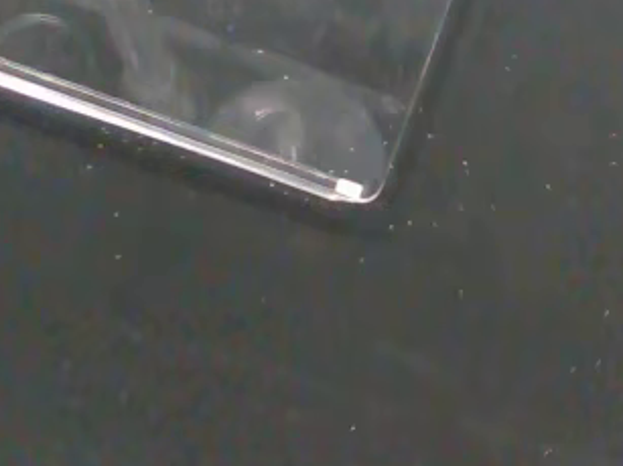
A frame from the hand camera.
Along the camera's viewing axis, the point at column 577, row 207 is 0.345 metres out.
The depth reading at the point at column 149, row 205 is 0.344 metres.
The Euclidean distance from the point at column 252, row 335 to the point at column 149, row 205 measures 0.045 metres.
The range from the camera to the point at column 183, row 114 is 0.346 metres.
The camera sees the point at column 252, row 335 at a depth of 0.337 metres.
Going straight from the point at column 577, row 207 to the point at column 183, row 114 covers 0.113 metres.
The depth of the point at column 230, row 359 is 0.336 metres.
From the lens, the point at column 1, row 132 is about 0.347 metres away.
